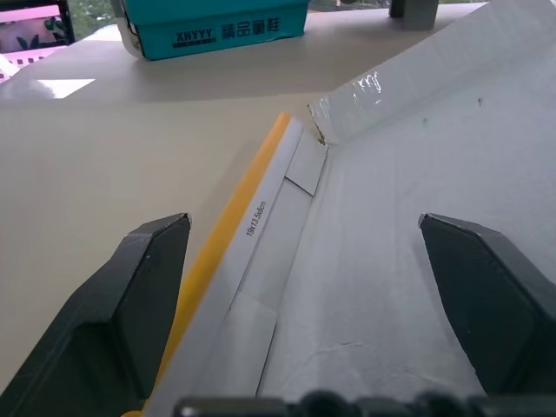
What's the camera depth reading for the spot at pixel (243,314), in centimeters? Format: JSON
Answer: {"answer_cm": 11.2}
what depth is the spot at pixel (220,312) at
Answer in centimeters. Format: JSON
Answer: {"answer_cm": 10.6}
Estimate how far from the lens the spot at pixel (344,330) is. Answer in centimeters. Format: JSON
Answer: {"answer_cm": 10.7}
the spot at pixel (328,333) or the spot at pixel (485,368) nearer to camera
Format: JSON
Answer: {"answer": "spot at pixel (485,368)"}
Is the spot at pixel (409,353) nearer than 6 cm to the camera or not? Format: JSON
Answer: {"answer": false}
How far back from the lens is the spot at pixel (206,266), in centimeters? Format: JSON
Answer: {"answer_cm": 11.0}
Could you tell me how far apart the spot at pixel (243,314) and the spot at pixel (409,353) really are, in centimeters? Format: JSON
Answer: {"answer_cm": 5.1}
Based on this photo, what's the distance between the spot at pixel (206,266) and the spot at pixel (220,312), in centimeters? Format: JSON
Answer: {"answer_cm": 1.5}
